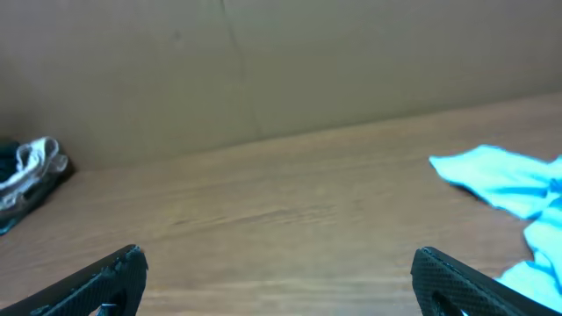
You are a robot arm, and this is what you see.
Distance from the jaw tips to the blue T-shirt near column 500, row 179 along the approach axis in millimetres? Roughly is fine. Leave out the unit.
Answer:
237
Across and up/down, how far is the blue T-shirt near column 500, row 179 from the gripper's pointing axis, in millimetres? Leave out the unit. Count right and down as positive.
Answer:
(+275, +100)
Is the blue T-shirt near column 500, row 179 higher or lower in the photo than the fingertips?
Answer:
higher
